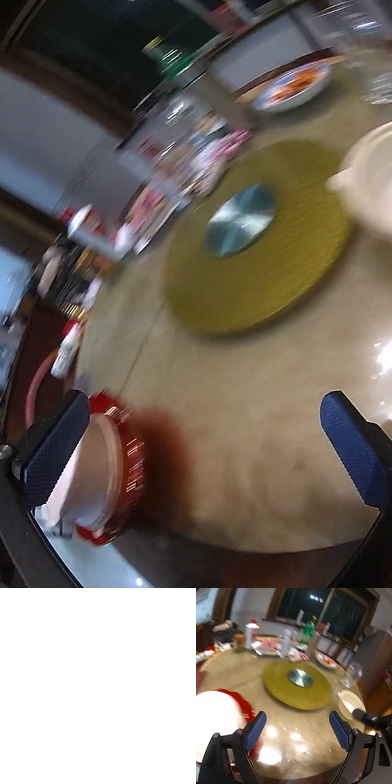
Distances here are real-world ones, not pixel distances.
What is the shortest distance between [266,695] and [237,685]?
12.4 cm

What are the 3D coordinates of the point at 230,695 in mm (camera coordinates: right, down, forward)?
(-158, 23, 190)

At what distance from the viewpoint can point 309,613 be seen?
1.305 m

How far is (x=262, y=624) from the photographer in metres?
1.349

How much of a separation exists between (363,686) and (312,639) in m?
1.503

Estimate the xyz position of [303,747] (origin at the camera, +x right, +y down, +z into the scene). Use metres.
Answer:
(0.027, 0.177, 0.224)

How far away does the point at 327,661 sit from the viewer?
657 millimetres

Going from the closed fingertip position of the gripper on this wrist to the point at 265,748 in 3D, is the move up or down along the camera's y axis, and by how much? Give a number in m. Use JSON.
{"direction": "down", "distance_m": 0.126}

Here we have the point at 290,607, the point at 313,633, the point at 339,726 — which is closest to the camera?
the point at 339,726

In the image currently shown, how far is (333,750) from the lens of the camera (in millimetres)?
230

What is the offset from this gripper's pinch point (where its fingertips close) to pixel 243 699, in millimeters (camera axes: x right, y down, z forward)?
(-124, -4, 63)

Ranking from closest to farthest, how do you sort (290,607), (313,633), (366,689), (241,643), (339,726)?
(339,726)
(241,643)
(313,633)
(290,607)
(366,689)

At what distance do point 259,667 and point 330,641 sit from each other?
1593mm

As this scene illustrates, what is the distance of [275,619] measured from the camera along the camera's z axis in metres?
1.310

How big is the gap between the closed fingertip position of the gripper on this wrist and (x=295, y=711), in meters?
0.186

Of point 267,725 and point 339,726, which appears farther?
point 267,725

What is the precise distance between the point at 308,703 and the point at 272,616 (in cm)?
171.9

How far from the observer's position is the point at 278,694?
1.046ft

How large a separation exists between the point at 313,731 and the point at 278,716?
125mm

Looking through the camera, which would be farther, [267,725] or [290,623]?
[290,623]

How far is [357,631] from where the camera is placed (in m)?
1.379

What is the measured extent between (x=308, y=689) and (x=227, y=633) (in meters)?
0.671

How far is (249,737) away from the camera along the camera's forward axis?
0.233 ft

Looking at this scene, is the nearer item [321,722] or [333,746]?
[333,746]

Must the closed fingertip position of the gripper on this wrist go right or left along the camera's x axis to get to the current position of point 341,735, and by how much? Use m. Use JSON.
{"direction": "right", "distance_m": 0.044}

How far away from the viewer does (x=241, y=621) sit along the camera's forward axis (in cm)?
125.4

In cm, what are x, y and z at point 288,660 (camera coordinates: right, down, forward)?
(-3.2, -14.5, 51.4)
